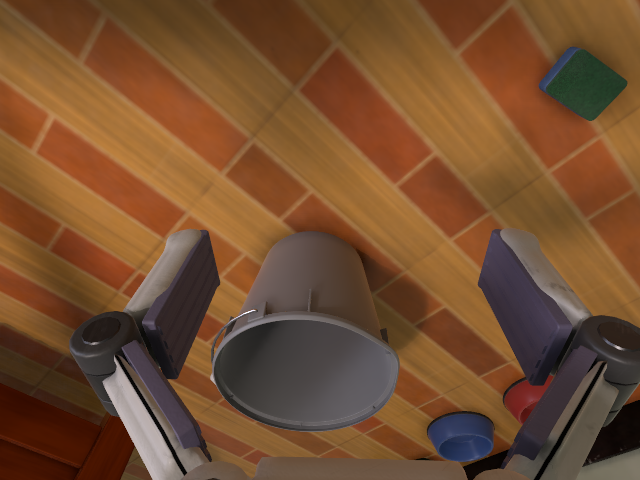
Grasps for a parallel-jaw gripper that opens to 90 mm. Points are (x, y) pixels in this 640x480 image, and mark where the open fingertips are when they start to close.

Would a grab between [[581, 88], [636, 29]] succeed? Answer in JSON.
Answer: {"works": false, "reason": "finger_hits_object"}

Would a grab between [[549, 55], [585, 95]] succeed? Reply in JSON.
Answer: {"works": false, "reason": "finger_hits_object"}

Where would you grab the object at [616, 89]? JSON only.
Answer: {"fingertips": [[554, 110], [604, 54]]}

